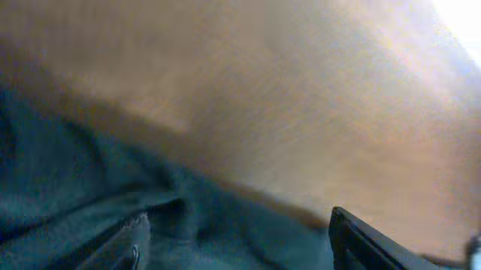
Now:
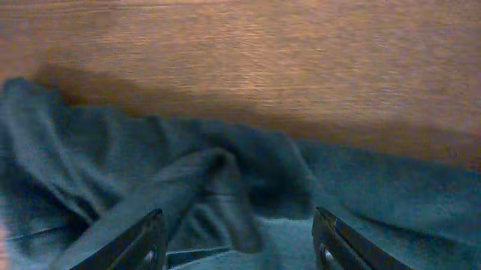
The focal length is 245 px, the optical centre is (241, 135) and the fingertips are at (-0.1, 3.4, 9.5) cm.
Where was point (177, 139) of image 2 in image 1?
[120, 167]
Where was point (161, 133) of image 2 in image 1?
[97, 154]
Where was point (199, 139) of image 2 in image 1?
[144, 174]
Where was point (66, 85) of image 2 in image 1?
out of view
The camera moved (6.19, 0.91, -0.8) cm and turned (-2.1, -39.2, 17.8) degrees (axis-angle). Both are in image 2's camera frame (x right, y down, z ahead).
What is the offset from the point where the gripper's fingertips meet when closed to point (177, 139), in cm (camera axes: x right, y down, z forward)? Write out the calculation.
In image 1: (120, 167)
Lens distortion: small
Without the rotation = (120, 167) rotated by (2.1, 39.2, -17.8) degrees = (308, 163)
Shift in x = 308 - 177 = 131 px
Pixels from centre = 308 - 241 = 67 px
Depth = (focal length * move right - pixels from centre * move ahead) / shift = (245 * 6.19 - 67 * (-0.8)) / 131 = (1516.55 - (-53.6)) / 131 = 1570.15 / 131 = 12.0 cm
Right of the camera = (x - centre x) * depth / focal length = (177 - 241) * 12.0 / 245 = -3.1 cm
Down from the camera = (y - centre y) * depth / focal length = (139 - 135) * 12.0 / 245 = 0.2 cm
From the fingertips = (right, down, depth) - fingertips = (-3.1, 0.2, 12.0) - (-0.1, 3.4, 9.5) = (-3.0, -3.2, 2.5) cm
Between the fingers? no
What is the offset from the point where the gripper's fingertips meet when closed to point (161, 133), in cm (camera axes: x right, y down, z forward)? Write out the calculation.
In image 1: (97, 154)
Lens distortion: small
Without the rotation = (97, 154) rotated by (2.1, 39.2, -17.8) degrees = (286, 156)
Shift in x = 286 - 161 = 125 px
Pixels from centre = 286 - 241 = 45 px
Depth = (focal length * move right - pixels from centre * move ahead) / shift = (245 * 6.19 - 45 * (-0.8)) / 125 = (1516.55 - (-36)) / 125 = 1552.55 / 125 = 12.4 cm
Right of the camera = (x - centre x) * depth / focal length = (161 - 241) * 12.4 / 245 = -4.0 cm
Down from the camera = (y - centre y) * depth / focal length = (133 - 135) * 12.4 / 245 = -0.1 cm
From the fingertips = (right, down, depth) - fingertips = (-4.0, -0.1, 12.4) - (-0.1, 3.4, 9.5) = (-3.9, -3.5, 2.9) cm
Between the fingers? no
